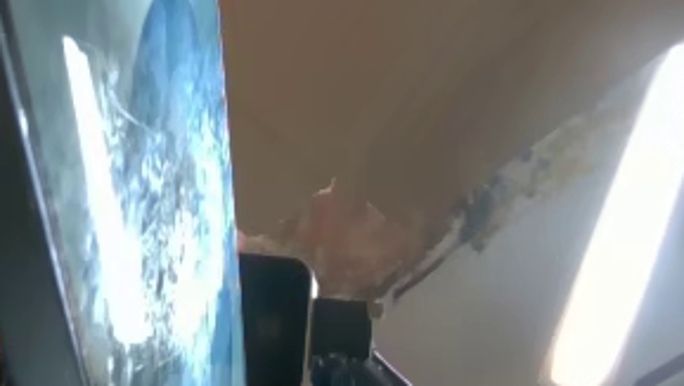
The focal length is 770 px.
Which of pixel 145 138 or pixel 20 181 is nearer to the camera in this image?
pixel 20 181

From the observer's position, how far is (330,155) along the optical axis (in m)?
1.023

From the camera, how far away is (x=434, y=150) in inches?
40.92

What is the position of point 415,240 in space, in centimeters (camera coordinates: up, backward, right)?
(-6.3, -111.7, 9.4)

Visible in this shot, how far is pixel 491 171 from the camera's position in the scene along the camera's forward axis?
1.070m

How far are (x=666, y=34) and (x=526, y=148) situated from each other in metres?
0.206

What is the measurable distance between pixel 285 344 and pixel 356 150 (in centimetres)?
79.6

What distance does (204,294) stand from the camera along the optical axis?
0.398 feet

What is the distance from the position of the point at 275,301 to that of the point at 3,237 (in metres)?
0.186

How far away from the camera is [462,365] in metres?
2.833

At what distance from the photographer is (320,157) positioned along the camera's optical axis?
1.024 m

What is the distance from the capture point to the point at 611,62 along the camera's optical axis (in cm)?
100.0

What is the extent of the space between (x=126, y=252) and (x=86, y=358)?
0.015m

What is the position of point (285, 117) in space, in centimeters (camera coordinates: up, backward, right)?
(9.6, -98.3, -7.4)

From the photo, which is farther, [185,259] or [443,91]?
[443,91]

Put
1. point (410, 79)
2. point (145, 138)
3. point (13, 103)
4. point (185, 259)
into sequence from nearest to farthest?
point (13, 103) < point (145, 138) < point (185, 259) < point (410, 79)

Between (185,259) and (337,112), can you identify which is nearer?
(185,259)

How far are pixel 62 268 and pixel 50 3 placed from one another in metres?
0.021

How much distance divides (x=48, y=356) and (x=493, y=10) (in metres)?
0.925

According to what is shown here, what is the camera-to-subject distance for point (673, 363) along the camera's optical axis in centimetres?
222.2

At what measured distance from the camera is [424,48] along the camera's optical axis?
3.129 feet

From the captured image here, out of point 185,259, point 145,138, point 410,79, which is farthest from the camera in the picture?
point 410,79

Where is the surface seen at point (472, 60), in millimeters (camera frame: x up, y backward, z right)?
(162, -971, 152)
